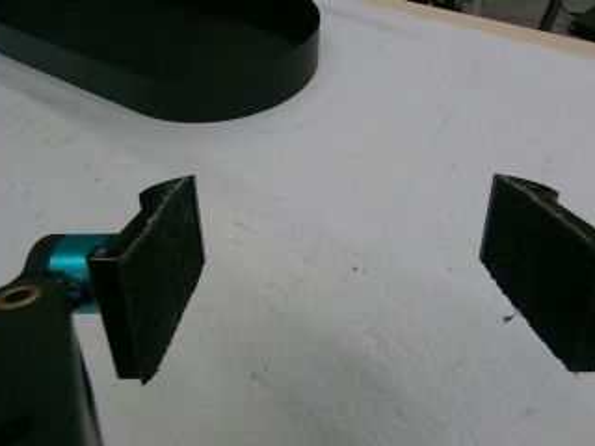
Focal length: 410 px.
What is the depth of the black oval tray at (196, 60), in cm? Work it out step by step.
Actual span ≈ 21.6 cm
Edge pixels: (17, 61), (317, 61)
Apparent span = 317 − 17 = 300 px
Distance from the camera = focal length × actual span / apparent span = 410 × 21.6 / 300 = 29.5 cm
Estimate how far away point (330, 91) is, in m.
0.270
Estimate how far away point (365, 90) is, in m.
0.271
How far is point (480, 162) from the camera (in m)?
0.224
